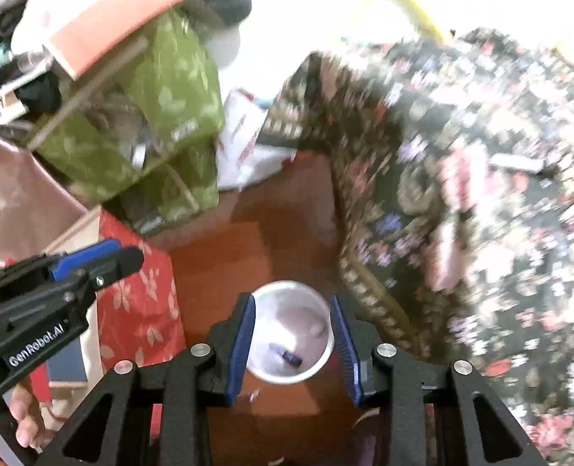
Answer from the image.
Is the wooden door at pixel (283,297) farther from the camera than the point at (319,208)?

Can't see any wooden door

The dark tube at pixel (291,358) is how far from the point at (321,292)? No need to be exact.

19 centimeters

